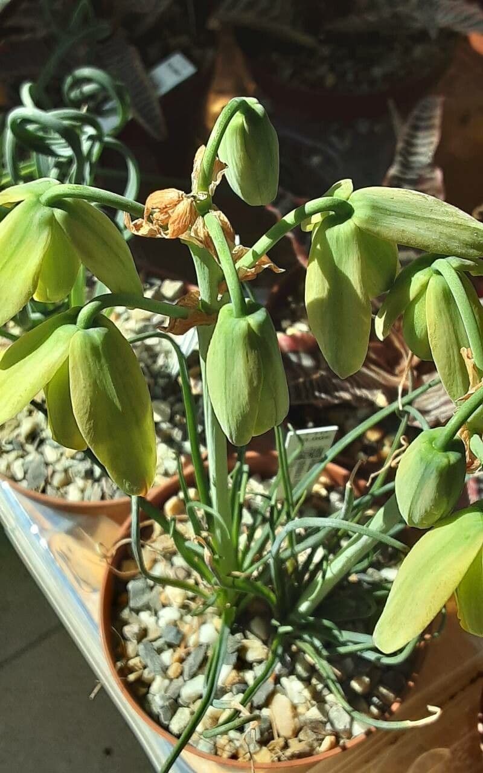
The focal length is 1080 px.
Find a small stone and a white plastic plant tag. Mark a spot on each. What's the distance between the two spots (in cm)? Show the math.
Small stone: pixel (284, 715), depth ≈ 20.9 cm
White plastic plant tag: pixel (307, 450), depth ≈ 22.4 cm
Gap across the image ≈ 5.1 cm
Depth gap = 22.4 - 20.9 = 1.5 cm
Total distance = √(gap across the image² + depth gap²) = √(5.1² + 1.5²) = 5.3 cm
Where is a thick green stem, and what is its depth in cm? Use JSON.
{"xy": [212, 423], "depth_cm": 17.6}
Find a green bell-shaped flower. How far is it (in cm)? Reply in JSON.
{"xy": [345, 289], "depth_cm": 14.7}
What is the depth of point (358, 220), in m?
0.144
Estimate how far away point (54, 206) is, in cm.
14.6
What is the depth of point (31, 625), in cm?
29.4
